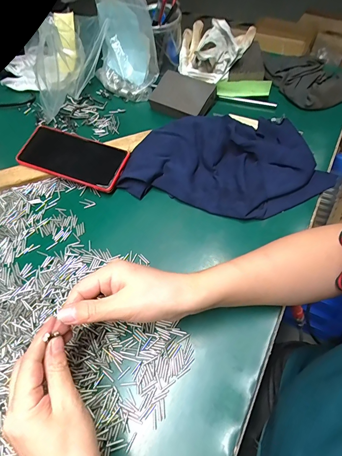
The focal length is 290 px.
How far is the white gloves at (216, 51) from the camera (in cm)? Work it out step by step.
Edges: (182, 35), (255, 35)
Physical size parallel to the image plane ≈ 13.9 cm
Size in pixels = 255 - 182 = 73 px
Distance from the camera = focal length × physical size / size in pixels = 290 × 13.9 / 73 = 55.2 cm
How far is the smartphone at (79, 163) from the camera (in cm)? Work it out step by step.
Edges: (26, 142), (120, 173)
Physical size parallel to the image plane ≈ 15.3 cm
Size in pixels = √((120 - 26)² + (173 - 142)²) = 99 px
Distance from the camera = focal length × physical size / size in pixels = 290 × 15.3 / 99 = 44.8 cm
